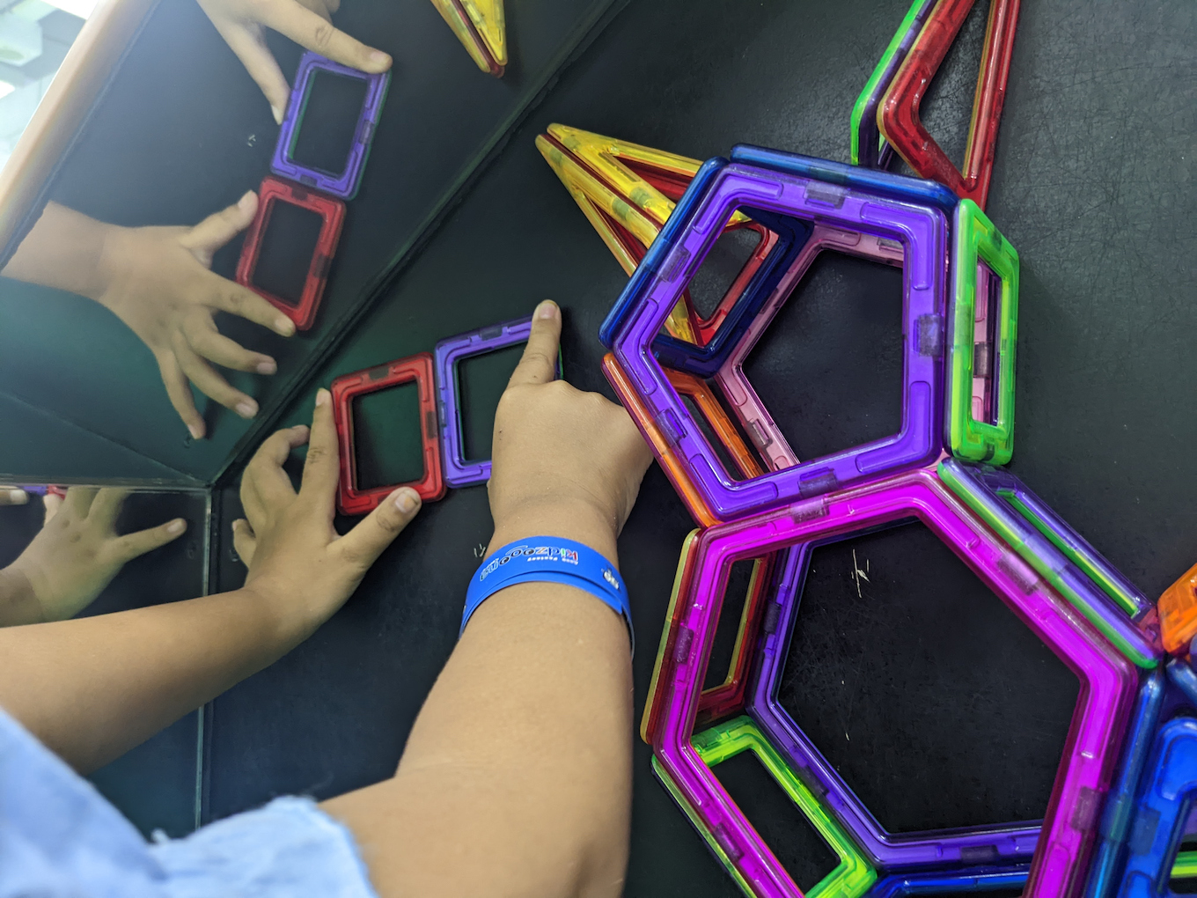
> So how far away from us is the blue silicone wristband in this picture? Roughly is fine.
30 cm
